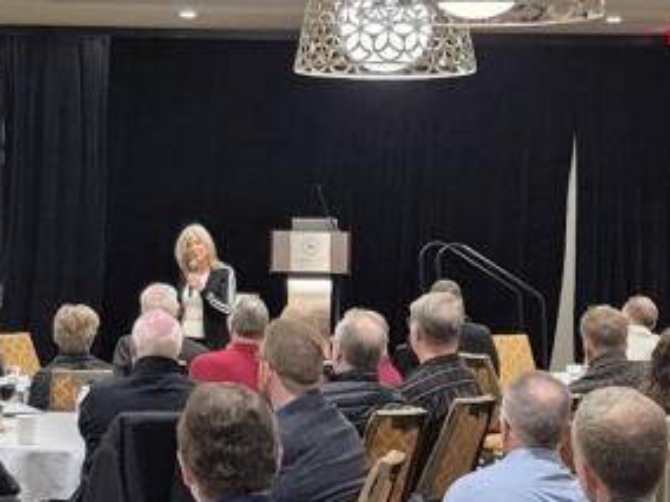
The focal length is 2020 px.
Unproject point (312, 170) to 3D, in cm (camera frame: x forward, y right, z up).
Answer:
(1780, -20, 71)

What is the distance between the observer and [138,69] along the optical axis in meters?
17.5

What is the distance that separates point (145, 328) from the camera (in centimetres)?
670

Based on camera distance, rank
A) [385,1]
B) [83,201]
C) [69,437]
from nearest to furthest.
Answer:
[69,437] → [385,1] → [83,201]

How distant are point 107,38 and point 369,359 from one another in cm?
1019

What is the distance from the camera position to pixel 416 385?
7779mm

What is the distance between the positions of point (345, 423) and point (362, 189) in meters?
12.2

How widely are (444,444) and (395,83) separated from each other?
10.6 metres

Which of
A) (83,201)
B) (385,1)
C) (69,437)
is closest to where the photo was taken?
(69,437)

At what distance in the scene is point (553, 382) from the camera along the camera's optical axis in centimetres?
488

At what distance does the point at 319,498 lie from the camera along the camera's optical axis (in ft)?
18.2

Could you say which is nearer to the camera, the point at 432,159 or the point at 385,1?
the point at 385,1

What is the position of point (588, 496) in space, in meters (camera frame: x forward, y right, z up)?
(3.88, 0.48, -0.47)

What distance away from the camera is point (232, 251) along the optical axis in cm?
1771

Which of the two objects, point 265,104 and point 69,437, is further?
point 265,104

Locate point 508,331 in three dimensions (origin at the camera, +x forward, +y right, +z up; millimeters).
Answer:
(17809, 1521, -705)

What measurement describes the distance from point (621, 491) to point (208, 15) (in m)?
13.0

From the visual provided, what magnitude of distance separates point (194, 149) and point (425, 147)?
2.04m

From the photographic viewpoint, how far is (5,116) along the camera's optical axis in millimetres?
17107

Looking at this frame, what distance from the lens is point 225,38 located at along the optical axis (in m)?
17.5

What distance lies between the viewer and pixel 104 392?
669cm

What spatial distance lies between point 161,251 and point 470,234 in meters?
2.73
